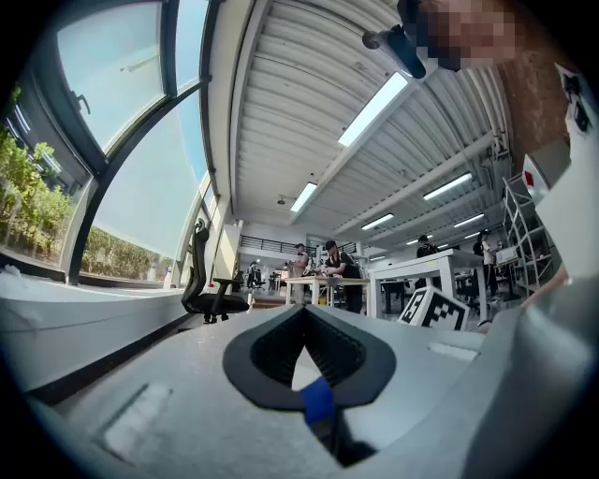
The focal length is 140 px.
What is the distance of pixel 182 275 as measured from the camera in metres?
1.74

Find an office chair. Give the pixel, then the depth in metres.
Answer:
(198, 267), 0.973 metres

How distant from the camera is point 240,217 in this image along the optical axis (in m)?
4.30

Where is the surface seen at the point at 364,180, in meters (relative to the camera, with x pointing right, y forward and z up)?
(1.374, 2.841, 1.209)

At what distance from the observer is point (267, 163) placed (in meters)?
2.57

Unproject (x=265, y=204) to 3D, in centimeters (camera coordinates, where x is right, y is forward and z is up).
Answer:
(-105.6, 400.6, 90.0)

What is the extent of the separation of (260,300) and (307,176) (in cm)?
326.2

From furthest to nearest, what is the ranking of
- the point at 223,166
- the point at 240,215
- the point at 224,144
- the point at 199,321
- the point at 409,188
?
the point at 240,215, the point at 409,188, the point at 223,166, the point at 224,144, the point at 199,321

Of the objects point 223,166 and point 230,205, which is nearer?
point 223,166

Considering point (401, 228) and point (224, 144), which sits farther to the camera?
point (401, 228)

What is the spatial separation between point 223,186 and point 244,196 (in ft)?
2.87

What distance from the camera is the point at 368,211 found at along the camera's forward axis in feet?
12.87

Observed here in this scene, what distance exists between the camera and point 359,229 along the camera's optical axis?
4.84 meters

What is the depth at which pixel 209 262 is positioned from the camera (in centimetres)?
255.1

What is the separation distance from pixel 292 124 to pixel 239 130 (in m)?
0.83

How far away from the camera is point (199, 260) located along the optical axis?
1.04 meters

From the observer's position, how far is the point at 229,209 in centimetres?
351.8

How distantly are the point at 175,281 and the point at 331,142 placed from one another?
318.5 cm
